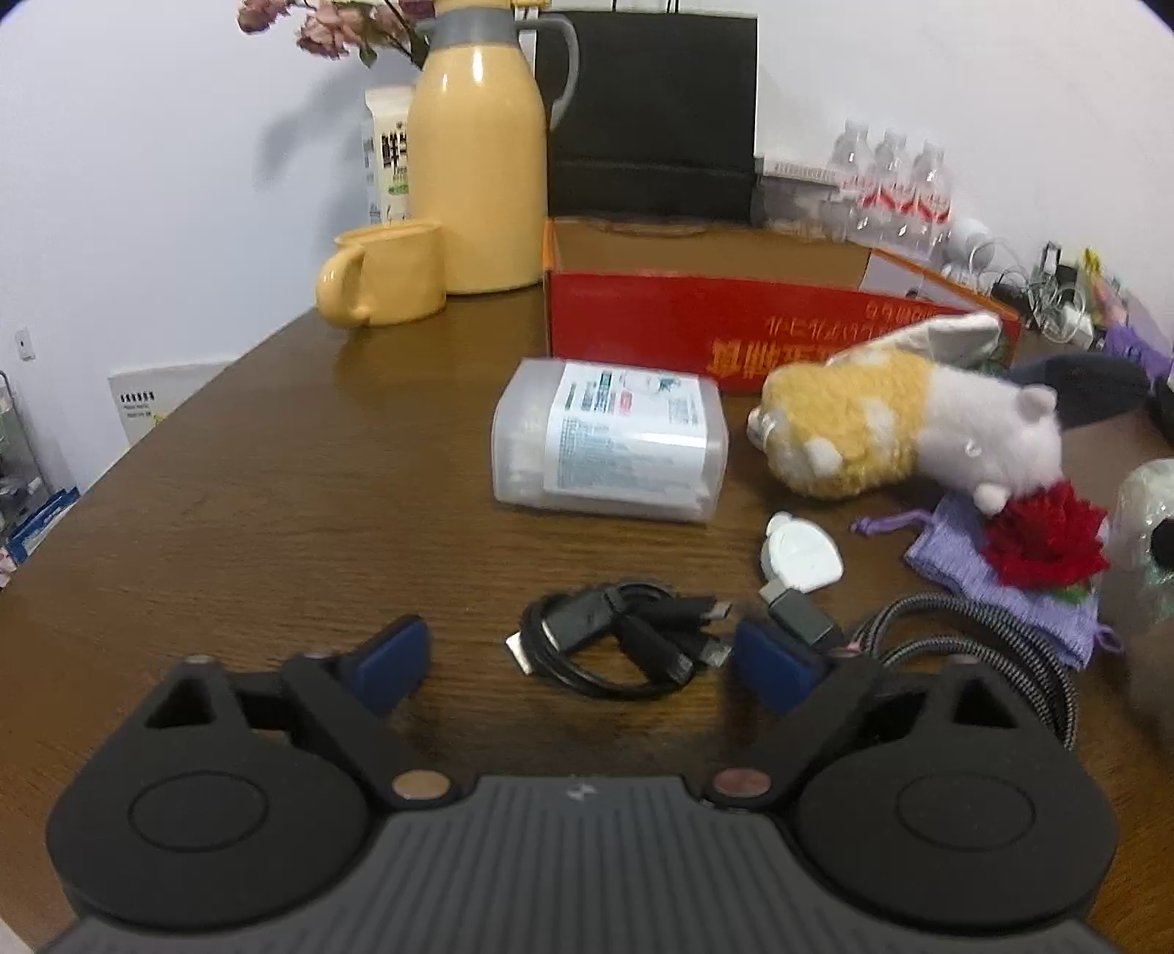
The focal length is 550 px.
far object the cardboard box vs the red rose located at x=1041, y=544 ... the cardboard box
grip width for the white tag located at x=625, y=432 ... 5 centimetres
the plush toy observed depth ... 19 centimetres
measured distance the cardboard box located at x=727, y=303 to the red rose located at x=1041, y=544 ... 19 centimetres
